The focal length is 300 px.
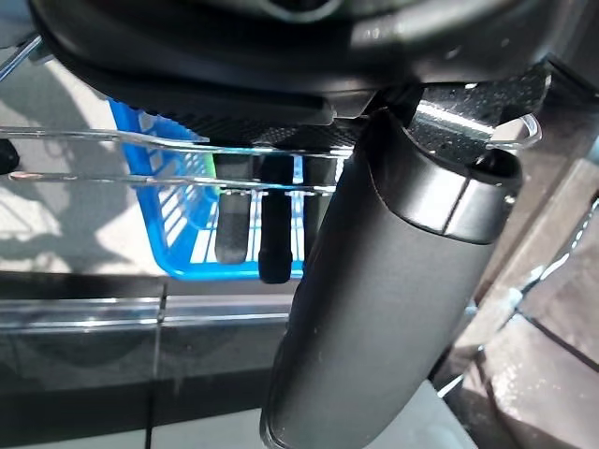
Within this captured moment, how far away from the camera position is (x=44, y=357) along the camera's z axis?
0.494m

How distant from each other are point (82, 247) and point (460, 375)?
1179 millimetres

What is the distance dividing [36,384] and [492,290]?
104.7 centimetres

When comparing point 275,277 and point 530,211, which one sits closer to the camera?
point 275,277

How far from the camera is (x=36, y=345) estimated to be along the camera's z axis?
1.574 ft

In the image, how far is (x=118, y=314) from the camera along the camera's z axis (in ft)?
1.706

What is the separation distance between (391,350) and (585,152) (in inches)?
35.50

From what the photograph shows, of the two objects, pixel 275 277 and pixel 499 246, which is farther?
pixel 499 246

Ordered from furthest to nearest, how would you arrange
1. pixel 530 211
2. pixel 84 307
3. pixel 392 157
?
pixel 530 211 > pixel 84 307 > pixel 392 157

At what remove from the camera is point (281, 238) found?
0.171 metres

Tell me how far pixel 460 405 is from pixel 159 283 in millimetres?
1063

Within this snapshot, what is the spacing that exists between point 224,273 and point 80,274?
43.8 cm

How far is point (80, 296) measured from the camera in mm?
612

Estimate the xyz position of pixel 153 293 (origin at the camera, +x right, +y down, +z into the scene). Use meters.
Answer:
(-0.311, 0.151, 0.625)

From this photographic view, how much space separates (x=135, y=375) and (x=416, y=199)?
679 mm

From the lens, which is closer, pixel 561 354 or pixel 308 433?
pixel 308 433

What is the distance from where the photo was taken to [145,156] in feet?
0.750

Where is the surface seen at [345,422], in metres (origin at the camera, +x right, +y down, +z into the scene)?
(0.013, 0.064, 0.095)

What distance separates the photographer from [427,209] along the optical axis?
0.067 meters

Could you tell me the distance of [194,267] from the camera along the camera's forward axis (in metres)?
0.331

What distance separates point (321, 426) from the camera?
9.6 cm

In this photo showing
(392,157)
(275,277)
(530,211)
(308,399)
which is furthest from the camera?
(530,211)

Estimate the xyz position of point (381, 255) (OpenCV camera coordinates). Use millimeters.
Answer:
(19, 9, 74)
